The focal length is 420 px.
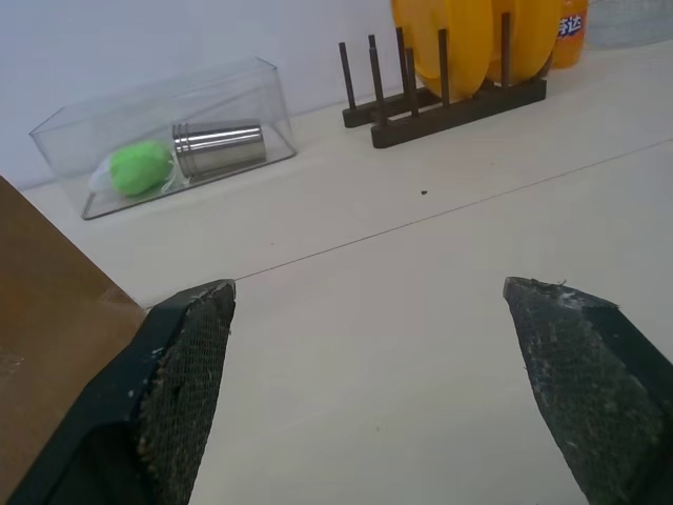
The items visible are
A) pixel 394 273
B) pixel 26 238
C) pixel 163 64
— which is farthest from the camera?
pixel 163 64

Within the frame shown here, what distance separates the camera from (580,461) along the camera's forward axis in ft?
0.237

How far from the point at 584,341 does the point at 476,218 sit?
219 mm

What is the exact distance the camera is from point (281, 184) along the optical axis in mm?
393

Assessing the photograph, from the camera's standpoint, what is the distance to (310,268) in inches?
10.46

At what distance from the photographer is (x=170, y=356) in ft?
0.215

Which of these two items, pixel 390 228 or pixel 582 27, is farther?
pixel 582 27

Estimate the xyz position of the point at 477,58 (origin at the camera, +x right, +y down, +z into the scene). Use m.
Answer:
(0.137, -0.190, 0.400)

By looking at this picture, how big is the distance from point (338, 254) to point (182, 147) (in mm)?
236

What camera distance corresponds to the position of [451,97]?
0.453 m

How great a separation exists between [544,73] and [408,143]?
18.7cm

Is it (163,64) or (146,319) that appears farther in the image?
(163,64)

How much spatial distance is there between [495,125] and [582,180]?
0.501 feet

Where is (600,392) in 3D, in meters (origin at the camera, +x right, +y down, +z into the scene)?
(0.043, 0.022, 0.067)

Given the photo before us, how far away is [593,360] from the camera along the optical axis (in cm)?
6.8

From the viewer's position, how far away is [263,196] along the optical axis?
1.235 feet

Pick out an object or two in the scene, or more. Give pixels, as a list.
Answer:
- bag (41, 346)

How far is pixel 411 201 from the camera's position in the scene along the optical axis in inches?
12.49
